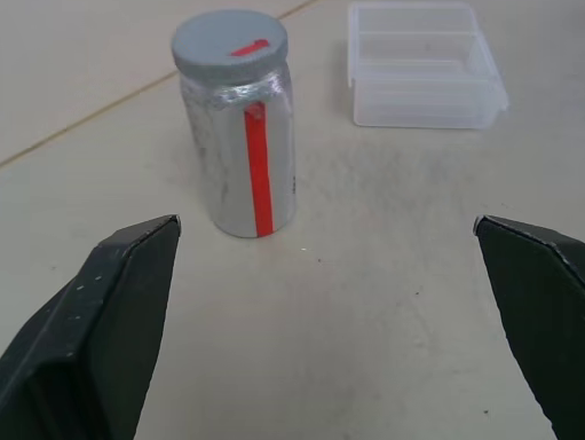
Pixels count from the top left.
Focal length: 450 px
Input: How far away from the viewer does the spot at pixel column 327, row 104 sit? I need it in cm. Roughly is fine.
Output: 31 centimeters
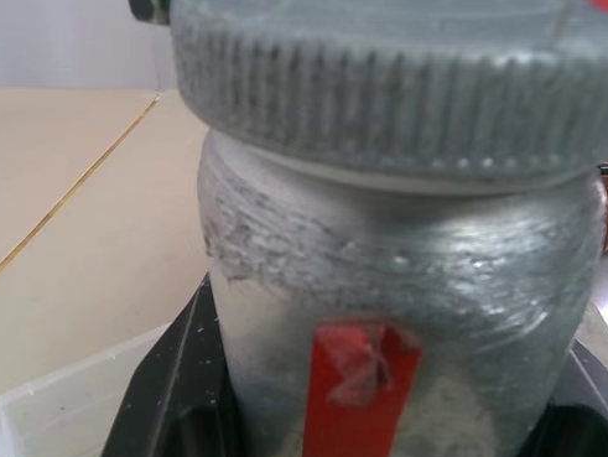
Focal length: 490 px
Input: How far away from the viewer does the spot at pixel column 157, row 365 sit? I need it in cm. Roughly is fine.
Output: 6 centimeters
